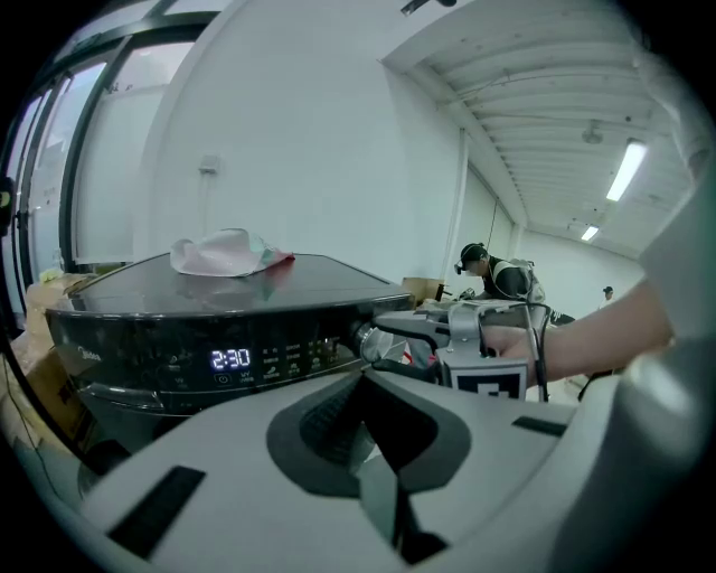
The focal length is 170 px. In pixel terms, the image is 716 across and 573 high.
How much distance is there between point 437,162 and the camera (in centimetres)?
118.9

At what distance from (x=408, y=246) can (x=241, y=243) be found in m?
1.223

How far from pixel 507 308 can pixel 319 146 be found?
1.060m

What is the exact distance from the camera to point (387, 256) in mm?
1196

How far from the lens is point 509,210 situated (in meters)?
2.696

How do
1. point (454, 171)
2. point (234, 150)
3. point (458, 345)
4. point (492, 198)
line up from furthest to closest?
point (492, 198)
point (454, 171)
point (234, 150)
point (458, 345)

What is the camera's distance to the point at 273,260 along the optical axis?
324 mm

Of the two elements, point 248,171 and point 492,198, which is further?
point 492,198

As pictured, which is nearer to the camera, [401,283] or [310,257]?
[310,257]

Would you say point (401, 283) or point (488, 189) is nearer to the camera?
point (401, 283)

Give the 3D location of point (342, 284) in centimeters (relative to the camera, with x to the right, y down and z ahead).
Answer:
(-2.8, -0.5, 28.8)

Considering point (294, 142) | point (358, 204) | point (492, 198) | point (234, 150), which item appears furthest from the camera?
point (492, 198)

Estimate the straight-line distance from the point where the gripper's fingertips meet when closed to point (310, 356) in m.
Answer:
0.112

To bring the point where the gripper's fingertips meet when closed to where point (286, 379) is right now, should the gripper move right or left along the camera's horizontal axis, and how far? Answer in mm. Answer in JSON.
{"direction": "left", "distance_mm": 96}

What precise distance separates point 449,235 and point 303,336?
5.780 feet

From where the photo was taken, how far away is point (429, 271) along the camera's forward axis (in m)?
1.509

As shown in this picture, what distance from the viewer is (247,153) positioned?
59.3 centimetres

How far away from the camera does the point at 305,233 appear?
86.6cm

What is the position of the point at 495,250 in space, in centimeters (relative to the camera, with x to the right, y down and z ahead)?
(265.7, -74.3, 273.0)

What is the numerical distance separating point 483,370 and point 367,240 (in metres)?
1.041

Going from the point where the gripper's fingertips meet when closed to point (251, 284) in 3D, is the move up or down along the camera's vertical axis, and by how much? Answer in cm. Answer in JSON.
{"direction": "up", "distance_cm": 5.8}

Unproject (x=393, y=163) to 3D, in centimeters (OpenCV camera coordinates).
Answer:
(23.2, -85.0, 98.7)

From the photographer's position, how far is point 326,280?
0.991ft

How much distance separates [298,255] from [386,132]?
1.049 metres

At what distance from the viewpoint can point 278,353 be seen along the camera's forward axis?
0.170 m

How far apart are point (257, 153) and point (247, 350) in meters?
0.937

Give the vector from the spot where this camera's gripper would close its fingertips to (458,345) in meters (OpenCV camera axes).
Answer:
(0.077, -0.004, 0.019)
